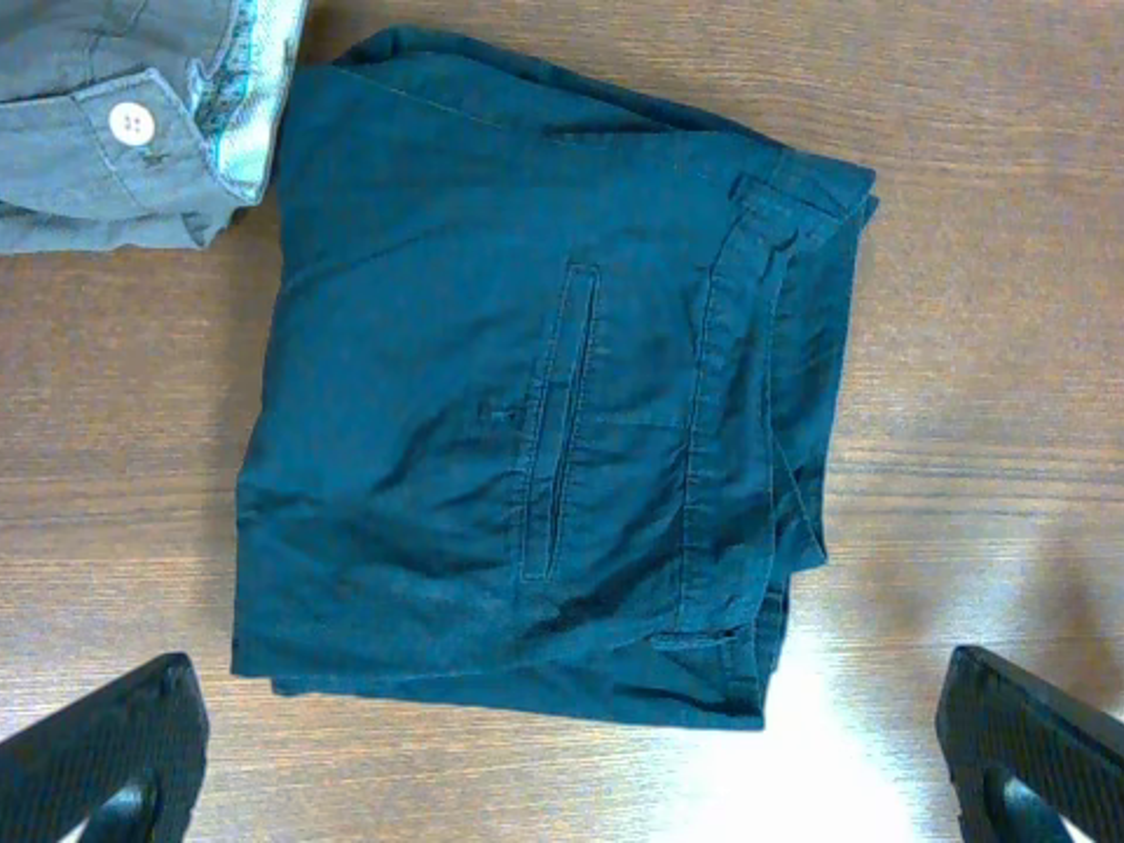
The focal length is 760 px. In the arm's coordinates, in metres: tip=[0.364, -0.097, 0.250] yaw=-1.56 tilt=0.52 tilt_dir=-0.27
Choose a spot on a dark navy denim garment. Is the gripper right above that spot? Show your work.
Dark navy denim garment: pixel (532, 478)
Spot straight below the gripper: (489, 525)
Gap right in the picture ≈ 0.018 m
Gap up in the picture ≈ 0.019 m
Picture right, in the arm's axes = (cos(yaw), sin(yaw)) = (cos(-1.56), sin(-1.56)) = (0.011, -1.000)
Picture up, in the arm's axes = (-sin(yaw), cos(yaw)) = (1.000, 0.011)
Move = gap right × picture right + gap up × picture up = 0.018 × (0.011, -1.000) + 0.019 × (1.000, 0.011) = (0.019, -0.018) m
New position = tip + move = (0.364, -0.097) + (0.019, -0.018) = (0.383, -0.115) m
Distance to move = √(0.019² + (-0.018)²) = 0.026 m
Lined up (within 0.02 m)? 0.026 ≥ 0.02, so no
